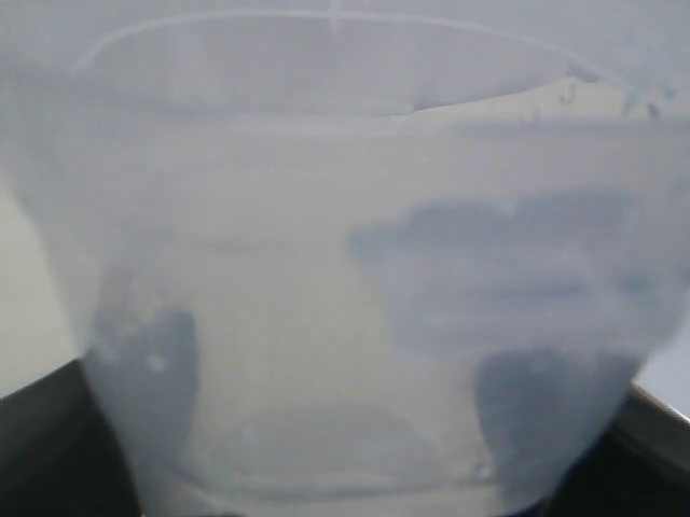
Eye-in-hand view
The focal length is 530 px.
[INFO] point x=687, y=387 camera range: 0.242 metres
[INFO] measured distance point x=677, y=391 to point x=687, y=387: 0.007 metres
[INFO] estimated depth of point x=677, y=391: 0.239 metres
